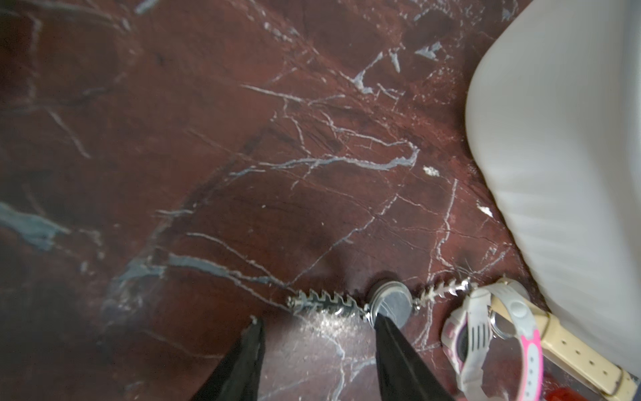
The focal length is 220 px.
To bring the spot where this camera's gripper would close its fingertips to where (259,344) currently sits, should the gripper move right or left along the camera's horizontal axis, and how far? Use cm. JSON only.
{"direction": "left", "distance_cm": 2.3}

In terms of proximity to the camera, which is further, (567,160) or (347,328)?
(347,328)

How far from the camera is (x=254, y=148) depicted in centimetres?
9.1

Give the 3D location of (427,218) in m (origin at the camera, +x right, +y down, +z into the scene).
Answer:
(0.060, 0.010, 0.124)

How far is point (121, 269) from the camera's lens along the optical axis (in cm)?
8.1

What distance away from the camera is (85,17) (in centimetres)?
7.1

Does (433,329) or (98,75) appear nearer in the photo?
(98,75)

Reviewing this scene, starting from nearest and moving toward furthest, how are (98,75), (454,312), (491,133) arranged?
(98,75) < (491,133) < (454,312)

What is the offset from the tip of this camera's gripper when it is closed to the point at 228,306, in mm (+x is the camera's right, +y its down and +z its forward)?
(-38, -9, -2)

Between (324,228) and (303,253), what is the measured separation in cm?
1.4

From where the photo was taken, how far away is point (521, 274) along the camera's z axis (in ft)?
0.514

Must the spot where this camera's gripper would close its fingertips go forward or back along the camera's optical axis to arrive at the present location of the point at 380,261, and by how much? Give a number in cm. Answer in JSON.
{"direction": "forward", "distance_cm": 2.1}

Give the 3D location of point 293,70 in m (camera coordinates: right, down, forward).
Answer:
(-0.011, -0.050, 0.094)

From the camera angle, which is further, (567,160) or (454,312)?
(454,312)

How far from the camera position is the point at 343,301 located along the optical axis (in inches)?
4.33

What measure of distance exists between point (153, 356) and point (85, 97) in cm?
9.0

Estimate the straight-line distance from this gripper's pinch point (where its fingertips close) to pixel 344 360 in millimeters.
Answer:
35

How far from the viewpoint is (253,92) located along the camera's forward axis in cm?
8.9

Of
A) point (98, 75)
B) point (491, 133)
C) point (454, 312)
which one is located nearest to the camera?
point (98, 75)

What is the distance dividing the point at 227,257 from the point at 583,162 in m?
0.136

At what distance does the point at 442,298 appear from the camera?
133 millimetres

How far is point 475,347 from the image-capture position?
0.128 metres

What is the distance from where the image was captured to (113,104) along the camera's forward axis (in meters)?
0.076

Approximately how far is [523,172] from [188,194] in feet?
0.476

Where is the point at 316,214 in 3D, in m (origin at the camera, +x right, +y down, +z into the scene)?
(-0.002, 0.007, 0.103)

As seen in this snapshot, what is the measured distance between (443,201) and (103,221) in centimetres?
15.3
